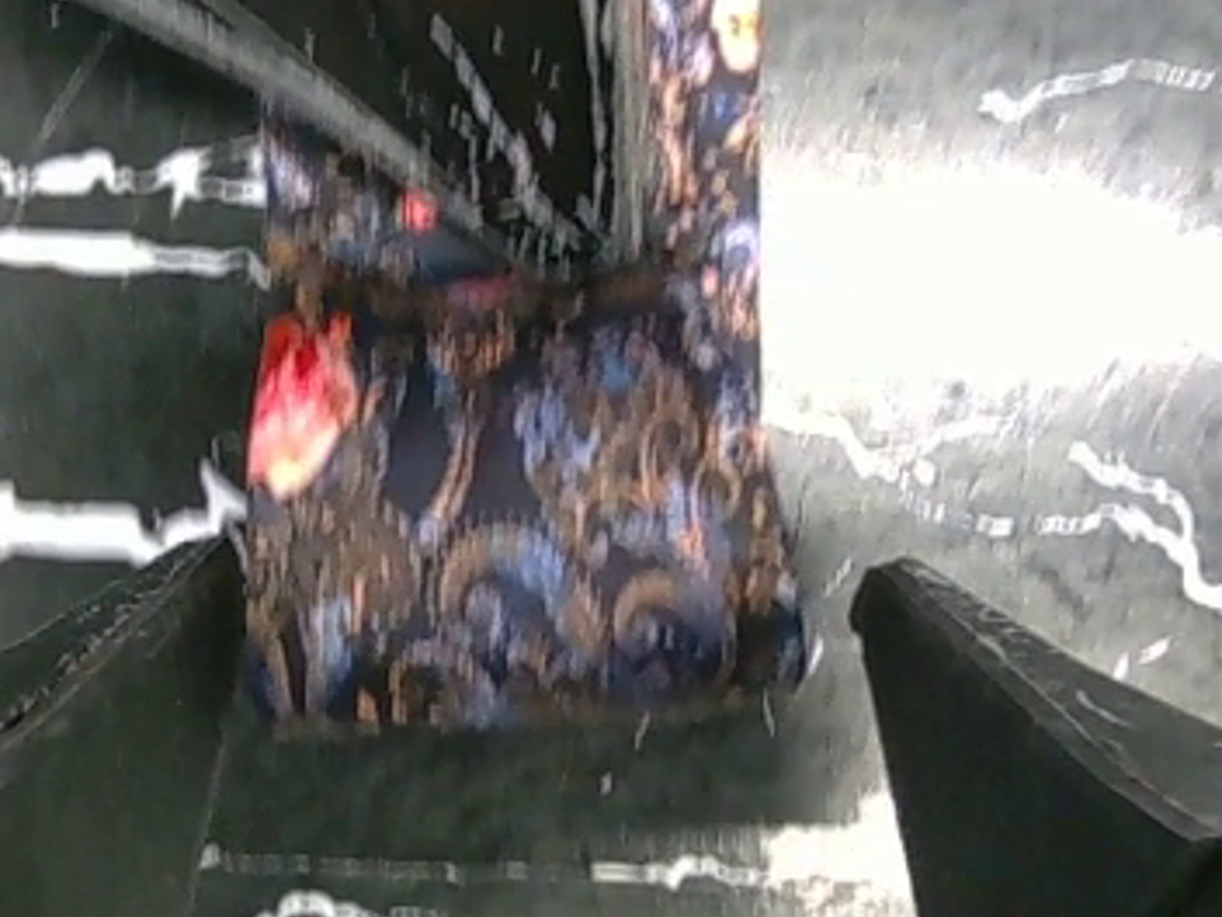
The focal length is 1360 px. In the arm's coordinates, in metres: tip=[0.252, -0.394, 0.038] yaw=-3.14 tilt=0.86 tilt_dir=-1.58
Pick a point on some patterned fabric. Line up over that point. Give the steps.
Patterned fabric: pixel (515, 522)
Where the gripper would land: (560, 591)
Error right in the image ≈ -0.005 m
Error up in the image ≈ 0.008 m
Image right, in the arm's axes = (cos(yaw), sin(yaw)) = (cos(-3.14), sin(-3.14)) = (-1.000, -0.002)
Image up, in the arm's axes = (-sin(yaw), cos(yaw)) = (0.002, -1.000)
Move = error right × image right + error up × image up = -0.005 × (-1.000, -0.002) + 0.008 × (0.002, -1.000) = (0.005, -0.008) m
Target = tip + move = (0.252, -0.394) + (0.005, -0.008) = (0.257, -0.402) m
Distance to move = √(0.005² + (-0.008)²) = 0.009 m
Lined up to begin with (within 0.02 m)? 0.009 < 0.02, so yes
